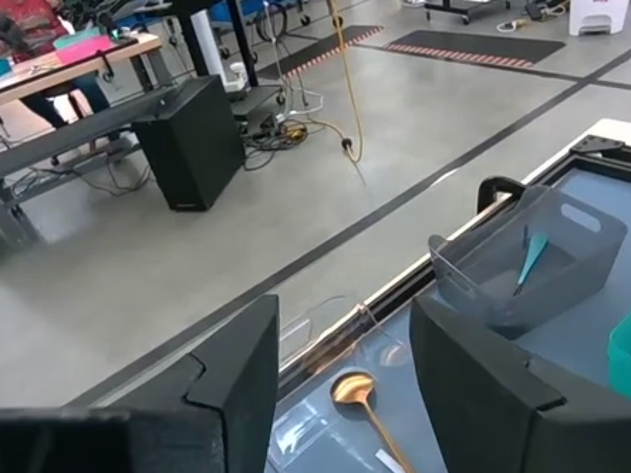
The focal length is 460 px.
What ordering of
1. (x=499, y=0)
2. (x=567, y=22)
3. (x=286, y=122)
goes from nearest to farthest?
(x=286, y=122), (x=567, y=22), (x=499, y=0)

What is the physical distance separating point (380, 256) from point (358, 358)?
144.3cm

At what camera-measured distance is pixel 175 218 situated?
258.0 centimetres

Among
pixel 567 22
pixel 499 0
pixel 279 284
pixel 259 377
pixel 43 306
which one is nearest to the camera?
pixel 259 377

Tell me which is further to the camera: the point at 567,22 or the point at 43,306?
the point at 567,22

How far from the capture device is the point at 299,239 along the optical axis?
2201mm

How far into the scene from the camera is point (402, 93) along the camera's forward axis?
3.319m

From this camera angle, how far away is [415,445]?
0.456 m

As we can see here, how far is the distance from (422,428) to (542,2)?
461.2cm

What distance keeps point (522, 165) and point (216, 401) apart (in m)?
2.502

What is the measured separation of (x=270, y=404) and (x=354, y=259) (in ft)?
6.278

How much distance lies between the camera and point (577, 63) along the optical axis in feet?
10.202

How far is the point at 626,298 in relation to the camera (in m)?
0.546

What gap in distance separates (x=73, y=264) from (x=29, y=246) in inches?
18.60

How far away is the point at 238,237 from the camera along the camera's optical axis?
7.562 feet

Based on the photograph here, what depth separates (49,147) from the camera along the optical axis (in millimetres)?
2509

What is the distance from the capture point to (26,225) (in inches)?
113.06

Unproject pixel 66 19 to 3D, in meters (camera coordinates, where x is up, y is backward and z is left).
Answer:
(1.355, -2.795, 1.555)

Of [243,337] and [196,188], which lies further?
[196,188]

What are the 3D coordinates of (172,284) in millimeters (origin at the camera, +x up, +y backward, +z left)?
(-223, -2114, 662)

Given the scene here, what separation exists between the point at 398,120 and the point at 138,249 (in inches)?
70.51

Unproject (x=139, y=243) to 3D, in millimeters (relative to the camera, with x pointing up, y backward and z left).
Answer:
(-38, -2451, 946)

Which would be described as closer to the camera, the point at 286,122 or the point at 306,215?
the point at 306,215
